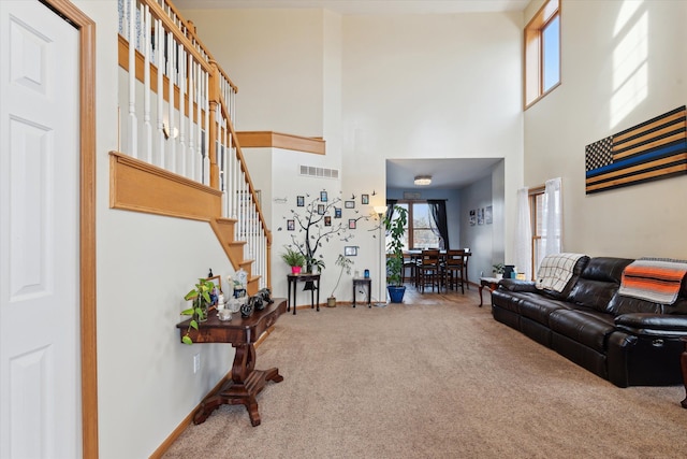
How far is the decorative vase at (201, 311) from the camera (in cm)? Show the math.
Edges: (200, 297), (202, 321)
Actual span ~ 15.1 cm
Span in the image = sqrt((202 - 200)**2 + (321 - 297)**2) = 24 px
Focal length ~ 340 px
Distance = focal length * actual span / span in the image = 340 * 15.1 / 24 = 213.9 cm
